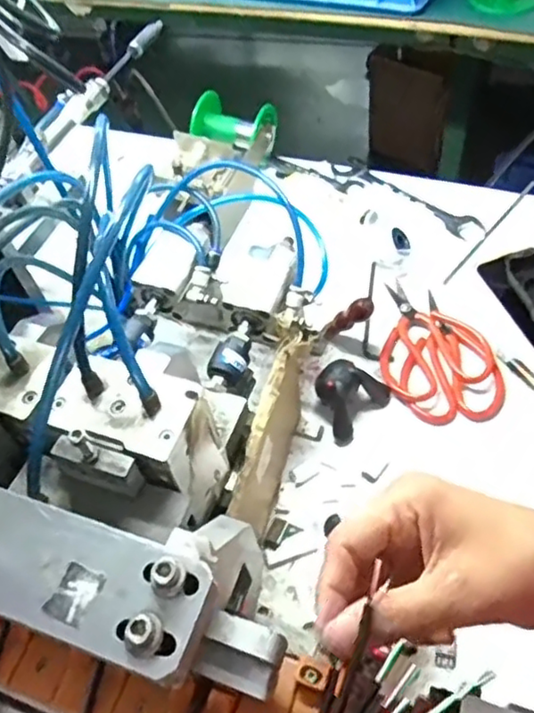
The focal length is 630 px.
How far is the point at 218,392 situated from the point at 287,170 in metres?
0.350

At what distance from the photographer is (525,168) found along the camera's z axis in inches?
46.21

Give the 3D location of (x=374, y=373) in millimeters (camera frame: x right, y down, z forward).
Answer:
(91, 13, 530)

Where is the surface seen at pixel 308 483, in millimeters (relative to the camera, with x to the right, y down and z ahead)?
(31, 92, 479)

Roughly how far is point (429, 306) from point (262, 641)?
0.354 metres

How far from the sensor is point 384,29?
0.617 m

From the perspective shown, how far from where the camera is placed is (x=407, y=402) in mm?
504

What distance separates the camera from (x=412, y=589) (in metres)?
0.267

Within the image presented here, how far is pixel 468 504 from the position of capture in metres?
0.278

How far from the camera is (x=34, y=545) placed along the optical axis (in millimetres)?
256

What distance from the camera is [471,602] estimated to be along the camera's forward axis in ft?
0.843

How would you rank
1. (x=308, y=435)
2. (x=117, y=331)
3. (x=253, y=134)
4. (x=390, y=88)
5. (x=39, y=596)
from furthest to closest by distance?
(x=390, y=88), (x=253, y=134), (x=308, y=435), (x=117, y=331), (x=39, y=596)

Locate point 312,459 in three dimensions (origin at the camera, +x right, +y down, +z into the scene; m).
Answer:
(0.035, 0.076, 0.488)

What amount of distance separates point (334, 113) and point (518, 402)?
141.1 cm

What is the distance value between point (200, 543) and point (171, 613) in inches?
0.99

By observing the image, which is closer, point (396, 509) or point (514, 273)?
point (396, 509)

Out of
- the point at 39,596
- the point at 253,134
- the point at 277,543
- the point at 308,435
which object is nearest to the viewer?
the point at 39,596

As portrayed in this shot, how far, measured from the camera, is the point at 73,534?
0.255 meters

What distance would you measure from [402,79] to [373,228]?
94.6 cm

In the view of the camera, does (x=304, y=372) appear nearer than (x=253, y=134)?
Yes

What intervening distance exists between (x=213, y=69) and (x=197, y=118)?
1132 mm

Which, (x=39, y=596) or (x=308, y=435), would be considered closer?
(x=39, y=596)

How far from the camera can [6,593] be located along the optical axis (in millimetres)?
247
